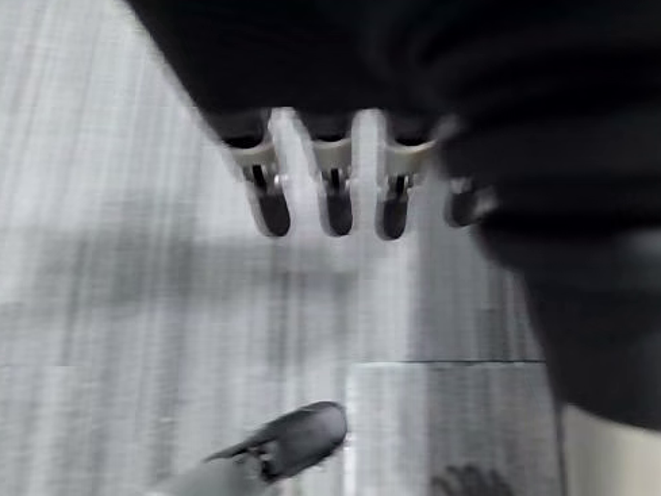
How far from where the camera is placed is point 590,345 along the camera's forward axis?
0.061m

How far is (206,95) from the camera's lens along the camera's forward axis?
93mm

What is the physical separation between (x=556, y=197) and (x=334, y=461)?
0.470m

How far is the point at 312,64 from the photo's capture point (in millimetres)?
81

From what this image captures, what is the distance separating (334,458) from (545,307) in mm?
455

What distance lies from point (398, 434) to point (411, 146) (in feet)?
1.344

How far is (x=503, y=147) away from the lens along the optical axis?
6.1 cm

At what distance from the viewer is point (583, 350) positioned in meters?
0.063

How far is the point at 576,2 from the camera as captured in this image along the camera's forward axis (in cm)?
4.6

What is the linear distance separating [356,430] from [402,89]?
17.83 inches

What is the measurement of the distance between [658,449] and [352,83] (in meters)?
0.084

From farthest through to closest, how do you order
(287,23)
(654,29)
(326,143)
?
(326,143), (287,23), (654,29)

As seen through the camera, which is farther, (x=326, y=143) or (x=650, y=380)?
(x=326, y=143)

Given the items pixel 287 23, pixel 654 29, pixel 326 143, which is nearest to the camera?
pixel 654 29

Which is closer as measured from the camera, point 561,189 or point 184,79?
point 561,189

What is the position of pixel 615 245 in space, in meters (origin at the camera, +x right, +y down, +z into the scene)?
(0.039, 0.000, 0.053)

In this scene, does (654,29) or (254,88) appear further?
(254,88)

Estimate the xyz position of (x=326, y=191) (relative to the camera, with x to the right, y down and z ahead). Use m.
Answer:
(-0.001, -0.025, 0.183)

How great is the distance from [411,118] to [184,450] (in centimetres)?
48.1

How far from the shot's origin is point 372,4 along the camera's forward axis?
0.062 metres

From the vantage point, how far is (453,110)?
0.223 ft

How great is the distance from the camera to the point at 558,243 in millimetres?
59

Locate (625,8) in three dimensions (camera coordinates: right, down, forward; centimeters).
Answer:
(3.2, -2.6, 4.4)
